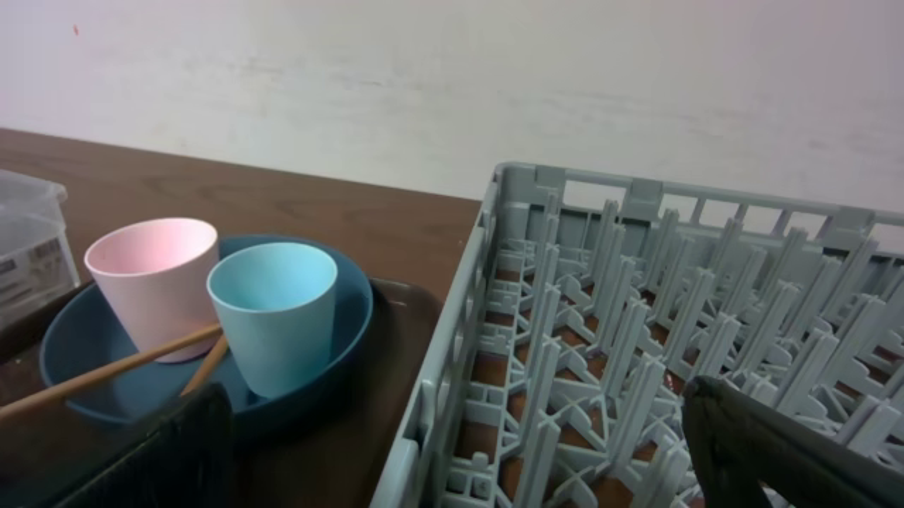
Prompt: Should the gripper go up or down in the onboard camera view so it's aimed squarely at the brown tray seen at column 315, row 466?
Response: Down.

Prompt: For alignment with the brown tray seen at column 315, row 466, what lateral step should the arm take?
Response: 0.08m left.

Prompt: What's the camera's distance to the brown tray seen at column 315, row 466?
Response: ~0.27m.

